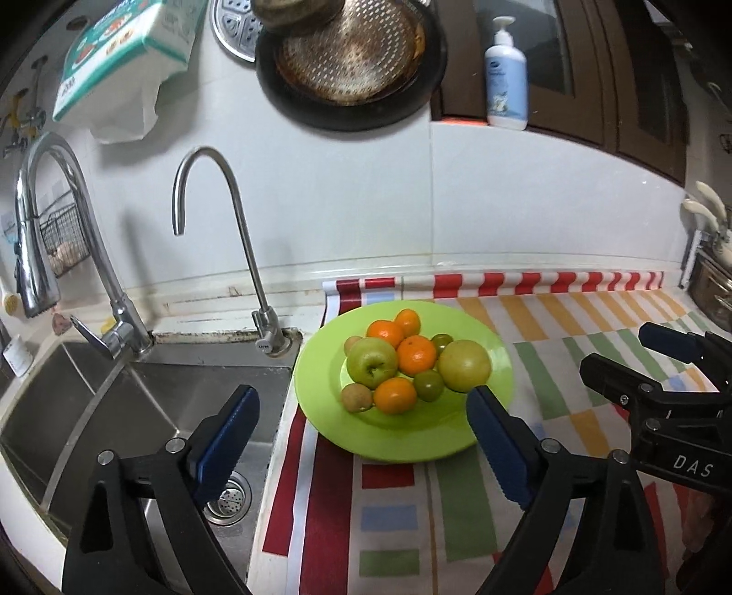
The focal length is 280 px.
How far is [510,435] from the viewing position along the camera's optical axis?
7.5cm

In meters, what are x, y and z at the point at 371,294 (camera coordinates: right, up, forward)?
(0.013, 0.024, 0.402)

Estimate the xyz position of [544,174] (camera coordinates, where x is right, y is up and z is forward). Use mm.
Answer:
(261, 197, 307)

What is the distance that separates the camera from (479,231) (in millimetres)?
366

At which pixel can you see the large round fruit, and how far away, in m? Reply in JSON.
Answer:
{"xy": [464, 366], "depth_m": 0.233}

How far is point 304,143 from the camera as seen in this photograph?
0.305 metres

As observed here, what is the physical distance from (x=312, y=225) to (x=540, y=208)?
337mm

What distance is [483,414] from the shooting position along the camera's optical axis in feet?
0.308

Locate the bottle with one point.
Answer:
[507, 75]

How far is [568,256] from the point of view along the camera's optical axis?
37.5cm

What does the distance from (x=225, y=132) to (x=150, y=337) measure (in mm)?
361

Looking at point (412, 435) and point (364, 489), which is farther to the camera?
point (412, 435)

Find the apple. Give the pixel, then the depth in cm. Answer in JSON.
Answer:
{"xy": [371, 362], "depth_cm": 24.7}

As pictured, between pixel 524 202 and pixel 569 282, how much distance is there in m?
0.158

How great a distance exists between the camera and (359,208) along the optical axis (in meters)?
0.355

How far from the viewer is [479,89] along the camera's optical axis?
0.978ft

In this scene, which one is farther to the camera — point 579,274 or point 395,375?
point 579,274

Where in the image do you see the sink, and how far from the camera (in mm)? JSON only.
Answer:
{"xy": [151, 402], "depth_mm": 291}

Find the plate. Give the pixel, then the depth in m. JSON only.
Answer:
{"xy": [498, 366], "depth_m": 0.259}

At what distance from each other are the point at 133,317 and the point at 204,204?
0.221m

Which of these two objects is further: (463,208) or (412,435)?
(463,208)

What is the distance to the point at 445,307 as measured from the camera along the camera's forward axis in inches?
13.61
